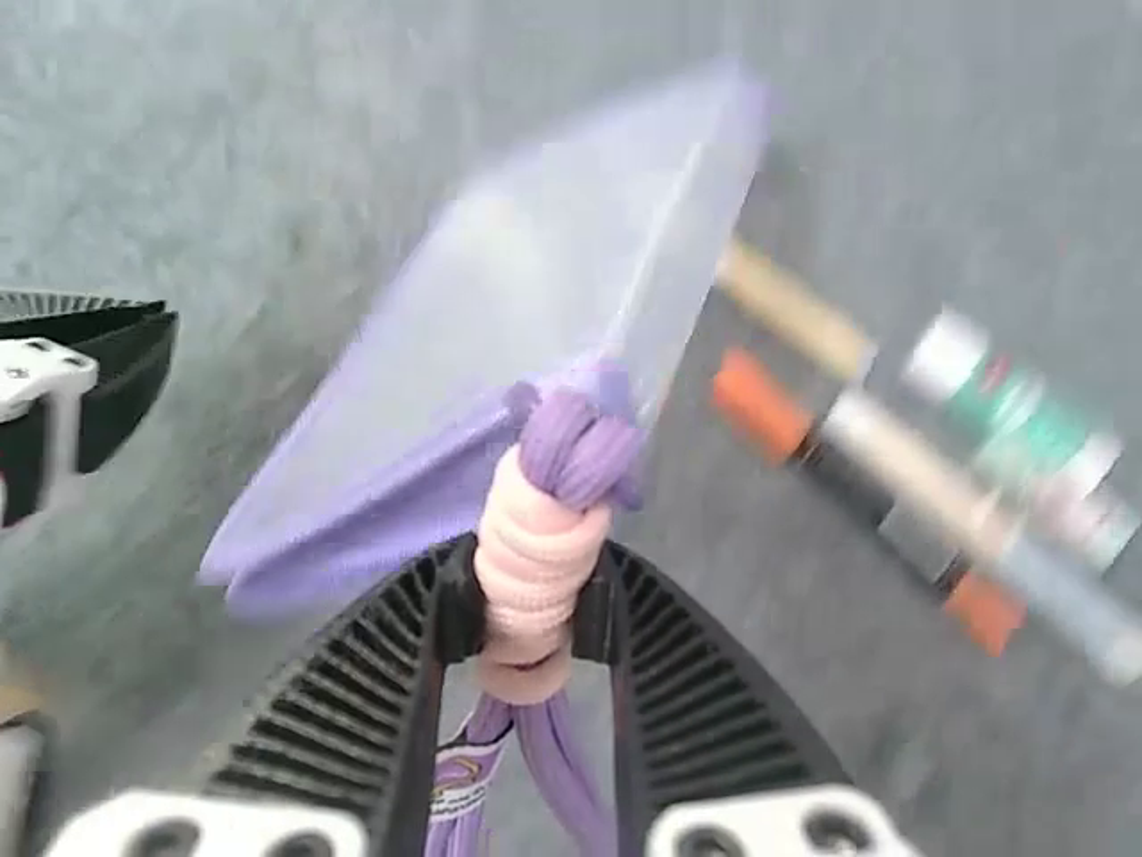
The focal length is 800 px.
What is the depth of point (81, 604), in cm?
28.4
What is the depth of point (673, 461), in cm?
30.3
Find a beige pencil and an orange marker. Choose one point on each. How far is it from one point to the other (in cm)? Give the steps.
Beige pencil: at (787, 302), depth ≈ 32.1 cm
Orange marker: at (839, 472), depth ≈ 30.2 cm
Offset across the image ≈ 6.8 cm
Depth offset = 32.1 − 30.2 = 1.9 cm
Straight-line distance = √(offset across the image² + depth offset²) = √(6.8² + 1.9²) = 7.1 cm
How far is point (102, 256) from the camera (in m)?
0.326
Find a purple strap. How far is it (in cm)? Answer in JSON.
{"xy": [479, 766], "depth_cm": 13.5}
